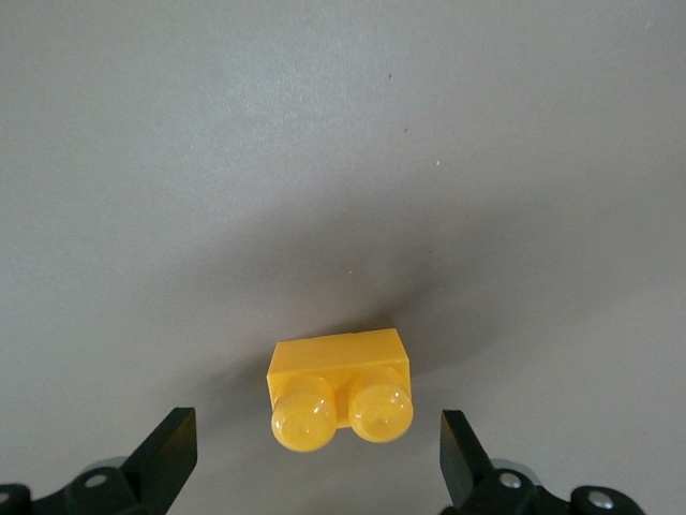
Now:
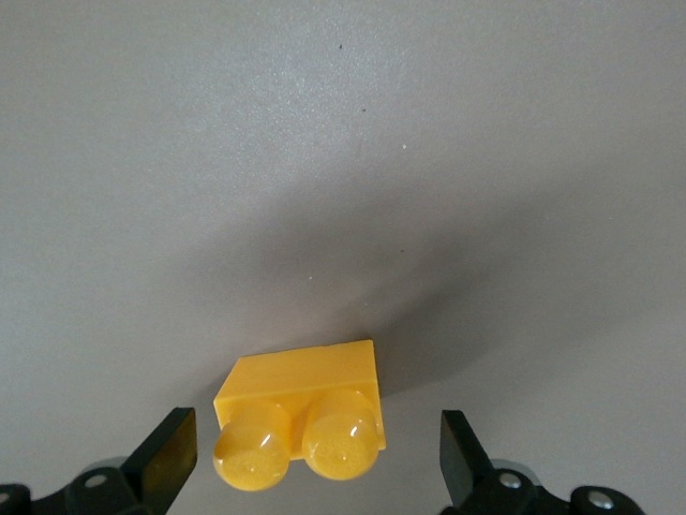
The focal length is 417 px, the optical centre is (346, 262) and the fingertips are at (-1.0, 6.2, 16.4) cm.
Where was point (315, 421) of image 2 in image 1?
[359, 391]
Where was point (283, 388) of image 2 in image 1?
[327, 365]
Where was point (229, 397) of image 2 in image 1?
[280, 372]
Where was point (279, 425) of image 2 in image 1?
[325, 396]
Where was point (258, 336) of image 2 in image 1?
[281, 327]
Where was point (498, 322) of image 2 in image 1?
[506, 314]
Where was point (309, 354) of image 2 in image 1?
[342, 339]
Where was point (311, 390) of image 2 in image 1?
[351, 366]
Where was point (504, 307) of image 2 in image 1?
[510, 300]
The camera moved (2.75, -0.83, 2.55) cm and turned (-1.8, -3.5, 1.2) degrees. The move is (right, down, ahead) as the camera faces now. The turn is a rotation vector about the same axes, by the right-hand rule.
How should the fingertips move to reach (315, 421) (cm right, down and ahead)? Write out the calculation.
Match in image 1: (359, 391)
Lens distortion: small
With the camera's turn undone = (359, 391) rotated by (1.8, 3.5, -1.2) degrees = (387, 377)
Disparity in x = 387 - 315 = 72 px
Pixels from centre = 387 - 346 = 41 px
Depth = (focal length × move right - pixels from centre × move ahead) / disparity = (417 × 2.75 - 41 × 2.55) / 72 = (1146.75 - 104.55) / 72 = 1042.2 / 72 = 14.5 cm
Right of the camera = (x - centre x) × depth / focal length = (315 - 346) × 14.5 / 417 = -1.1 cm
Down from the camera = (y - centre y) × depth / focal length = (421 - 262) × 14.5 / 417 = 5.5 cm
Offset = (right, down, depth) - fingertips = (-1.1, 5.5, 14.5) - (-1.0, 6.2, 16.4) = (-0.1, -0.7, -1.9) cm
Between the fingers? yes
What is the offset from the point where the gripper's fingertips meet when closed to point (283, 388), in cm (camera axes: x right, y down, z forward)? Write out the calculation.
Match in image 1: (327, 365)
Lens distortion: small
With the camera's turn undone = (327, 365) rotated by (1.8, 3.5, -1.2) degrees = (355, 351)
Disparity in x = 355 - 283 = 72 px
Pixels from centre = 355 - 346 = 9 px
Depth = (focal length × move right - pixels from centre × move ahead) / disparity = (417 × 2.75 - 9 × 2.55) / 72 = (1146.75 - 22.95) / 72 = 1123.8 / 72 = 15.6 cm
Right of the camera = (x - centre x) × depth / focal length = (283 - 346) × 15.6 / 417 = -2.4 cm
Down from the camera = (y - centre y) × depth / focal length = (388 - 262) × 15.6 / 417 = 4.7 cm
Offset = (right, down, depth) - fingertips = (-2.4, 4.7, 15.6) - (-1.0, 6.2, 16.4) = (-1.4, -1.5, -0.8) cm
Between the fingers? maybe
